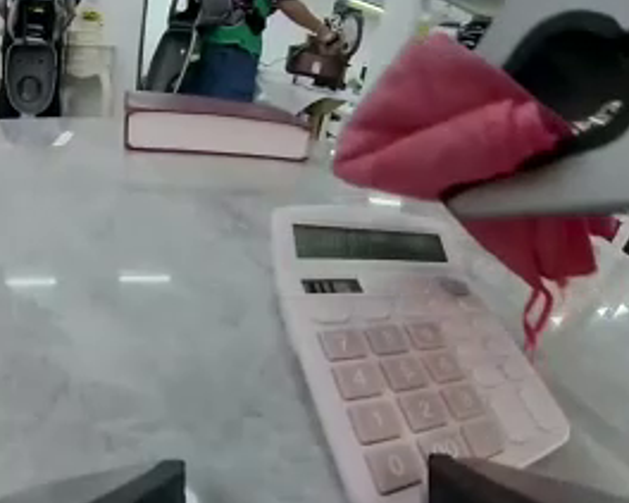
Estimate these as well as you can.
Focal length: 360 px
sensor-to-calculator @ 413,363 distance:
14.1 centimeters
distance from camera to the surface at 91,420:
10.3 centimeters
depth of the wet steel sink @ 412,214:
can't see any wet steel sink
